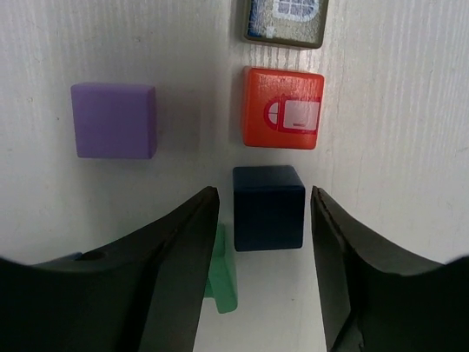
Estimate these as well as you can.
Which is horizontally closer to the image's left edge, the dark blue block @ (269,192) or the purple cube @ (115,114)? the purple cube
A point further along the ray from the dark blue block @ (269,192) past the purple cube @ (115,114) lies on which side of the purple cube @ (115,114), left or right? left
